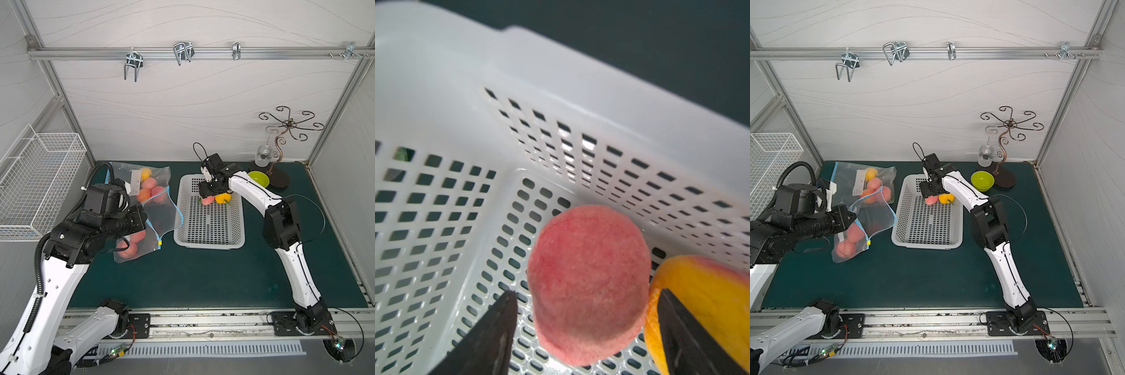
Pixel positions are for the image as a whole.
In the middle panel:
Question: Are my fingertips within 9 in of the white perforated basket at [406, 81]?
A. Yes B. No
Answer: A

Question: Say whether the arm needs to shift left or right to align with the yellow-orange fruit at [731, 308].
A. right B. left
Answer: A

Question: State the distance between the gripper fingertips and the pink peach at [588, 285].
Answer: 0.013 m

